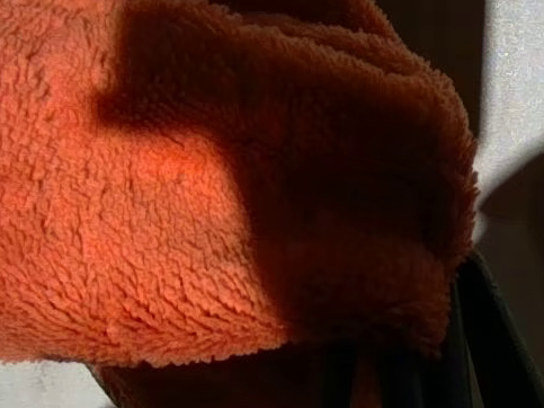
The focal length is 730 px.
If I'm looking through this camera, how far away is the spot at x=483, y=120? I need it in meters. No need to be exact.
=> Estimated at 0.18 m.
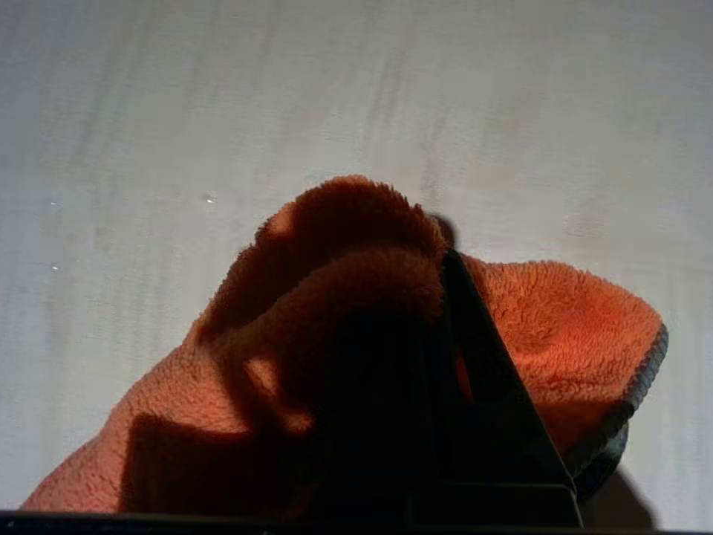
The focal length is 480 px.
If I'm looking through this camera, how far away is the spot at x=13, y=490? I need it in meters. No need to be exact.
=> Estimated at 0.15 m.
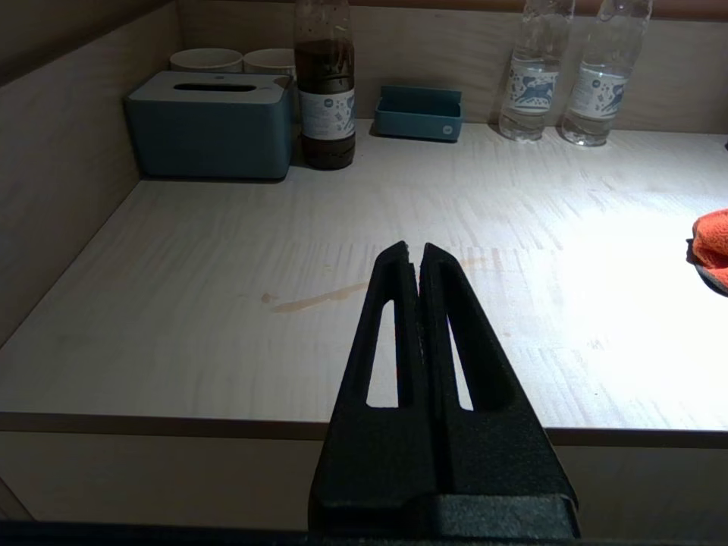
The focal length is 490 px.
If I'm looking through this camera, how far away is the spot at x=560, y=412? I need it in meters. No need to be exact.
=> Estimated at 0.32 m.
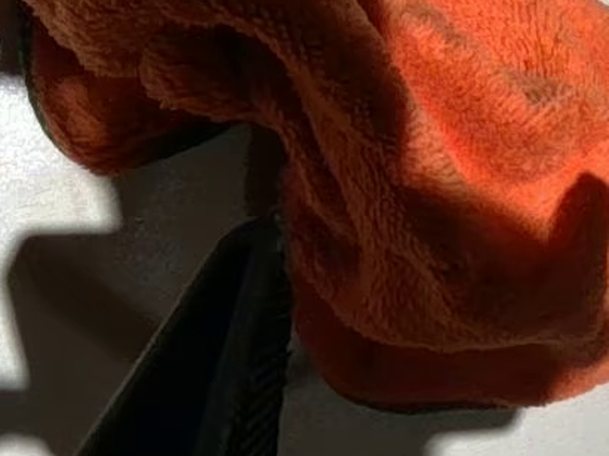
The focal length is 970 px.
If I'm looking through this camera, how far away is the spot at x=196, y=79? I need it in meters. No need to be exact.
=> Estimated at 0.16 m.
